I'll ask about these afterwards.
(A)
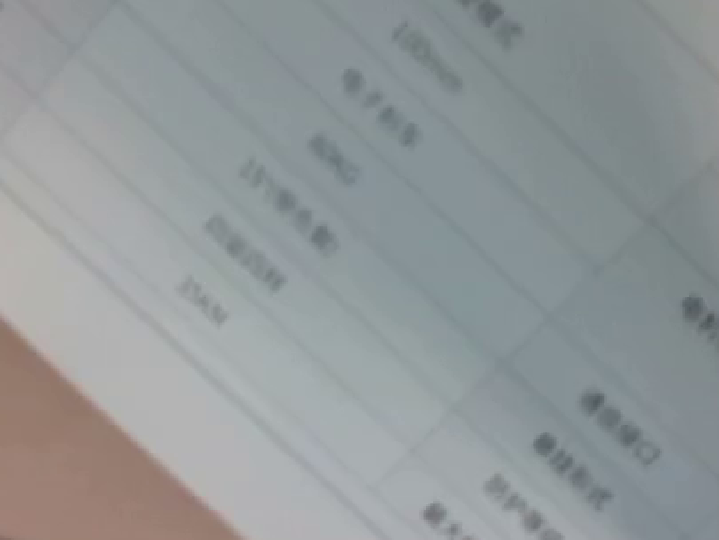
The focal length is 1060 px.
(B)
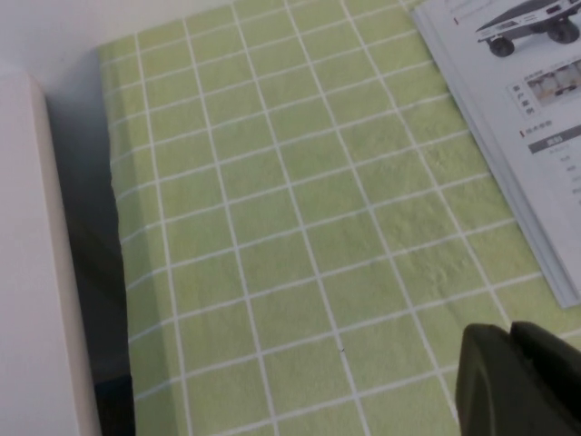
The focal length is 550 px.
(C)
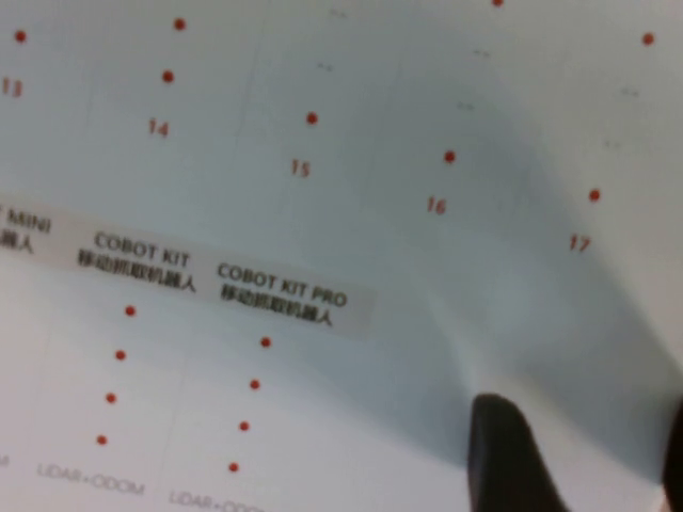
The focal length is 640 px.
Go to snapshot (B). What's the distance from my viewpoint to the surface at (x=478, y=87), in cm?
About 43.0 centimeters.
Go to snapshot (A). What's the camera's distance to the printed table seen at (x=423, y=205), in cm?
About 13.0 centimeters.
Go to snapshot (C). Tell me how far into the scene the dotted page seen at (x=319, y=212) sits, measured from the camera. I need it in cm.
About 12.6 centimeters.
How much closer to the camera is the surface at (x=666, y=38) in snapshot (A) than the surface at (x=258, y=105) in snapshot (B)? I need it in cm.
35.0 centimeters.
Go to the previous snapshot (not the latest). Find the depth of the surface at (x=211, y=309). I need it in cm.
About 37.3 centimeters.
